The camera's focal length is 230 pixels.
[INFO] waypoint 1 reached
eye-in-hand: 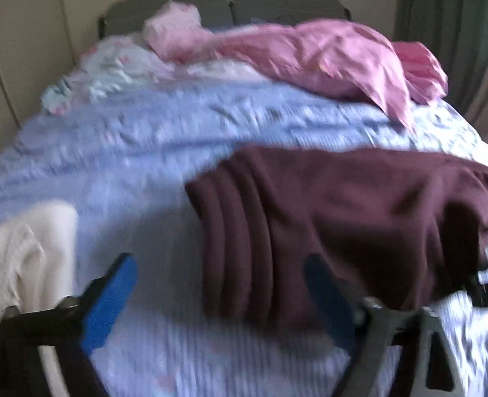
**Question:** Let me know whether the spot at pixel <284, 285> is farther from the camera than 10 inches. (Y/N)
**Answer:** N

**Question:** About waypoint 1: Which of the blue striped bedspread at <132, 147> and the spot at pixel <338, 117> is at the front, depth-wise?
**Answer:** The blue striped bedspread at <132, 147>

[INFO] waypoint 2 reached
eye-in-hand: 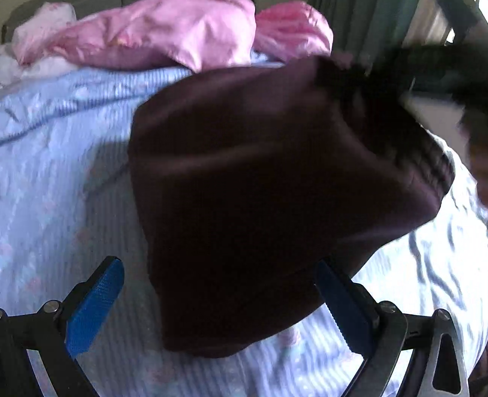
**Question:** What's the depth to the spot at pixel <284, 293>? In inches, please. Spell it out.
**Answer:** Five inches

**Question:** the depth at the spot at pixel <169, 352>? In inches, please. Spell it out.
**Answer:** Five inches

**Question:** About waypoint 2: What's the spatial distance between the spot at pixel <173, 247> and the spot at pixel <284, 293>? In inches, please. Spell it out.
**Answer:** Three inches

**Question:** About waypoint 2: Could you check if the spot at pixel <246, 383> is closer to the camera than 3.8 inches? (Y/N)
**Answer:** N

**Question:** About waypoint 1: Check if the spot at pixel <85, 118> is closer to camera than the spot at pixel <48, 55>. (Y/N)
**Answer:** Y

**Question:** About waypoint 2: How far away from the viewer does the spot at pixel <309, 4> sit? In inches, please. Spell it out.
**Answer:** Fifty-nine inches

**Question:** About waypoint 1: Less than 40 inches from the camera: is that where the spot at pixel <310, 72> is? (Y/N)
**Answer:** Y

